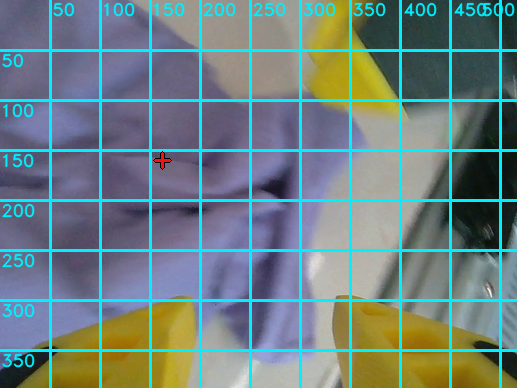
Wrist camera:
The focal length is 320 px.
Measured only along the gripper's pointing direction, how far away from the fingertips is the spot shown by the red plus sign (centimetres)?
7.1 cm forward.

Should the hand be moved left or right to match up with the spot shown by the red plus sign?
Left, that's it.

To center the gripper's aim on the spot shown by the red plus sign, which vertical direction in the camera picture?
It has to go up to point at the spot shown by the red plus sign.

